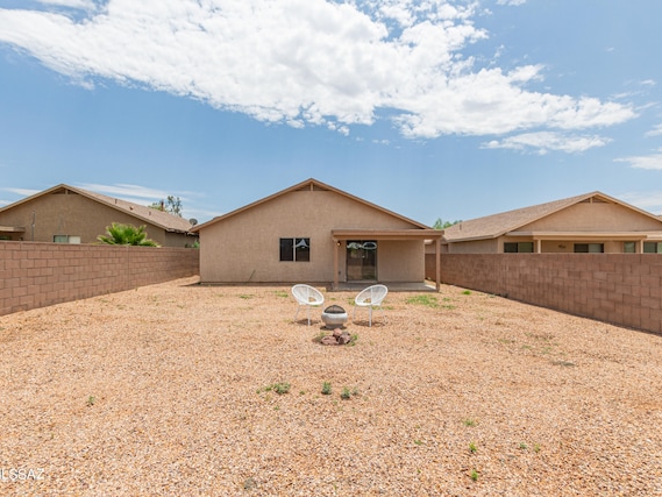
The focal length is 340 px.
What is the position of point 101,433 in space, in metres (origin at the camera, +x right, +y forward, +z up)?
(-2.19, 3.14, -1.77)

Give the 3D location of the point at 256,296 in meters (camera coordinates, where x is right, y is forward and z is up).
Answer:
(-2.95, 13.19, -1.88)

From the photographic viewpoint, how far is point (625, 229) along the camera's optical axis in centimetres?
2083

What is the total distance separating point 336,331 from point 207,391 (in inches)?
118

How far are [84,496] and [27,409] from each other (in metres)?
2.02

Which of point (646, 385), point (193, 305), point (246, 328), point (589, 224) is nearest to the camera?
point (646, 385)

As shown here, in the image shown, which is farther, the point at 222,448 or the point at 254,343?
the point at 254,343

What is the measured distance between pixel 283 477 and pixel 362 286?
13.8m

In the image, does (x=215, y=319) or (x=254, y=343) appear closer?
(x=254, y=343)

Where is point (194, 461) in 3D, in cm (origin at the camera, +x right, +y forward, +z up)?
(-114, 278, -178)

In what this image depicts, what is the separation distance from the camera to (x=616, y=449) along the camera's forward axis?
3132mm

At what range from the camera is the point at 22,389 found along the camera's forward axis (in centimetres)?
407

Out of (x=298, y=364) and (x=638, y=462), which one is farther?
(x=298, y=364)

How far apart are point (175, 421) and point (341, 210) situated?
1489 centimetres

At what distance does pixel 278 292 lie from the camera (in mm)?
14220

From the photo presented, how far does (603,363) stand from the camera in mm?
5645

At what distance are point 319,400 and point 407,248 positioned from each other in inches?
589

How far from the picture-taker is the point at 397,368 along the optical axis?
5.20 m

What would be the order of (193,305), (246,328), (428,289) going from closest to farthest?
(246,328) → (193,305) → (428,289)

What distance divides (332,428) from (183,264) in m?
19.5

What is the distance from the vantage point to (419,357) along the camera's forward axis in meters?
5.75

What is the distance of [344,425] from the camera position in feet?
11.3

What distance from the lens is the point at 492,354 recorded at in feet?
19.9
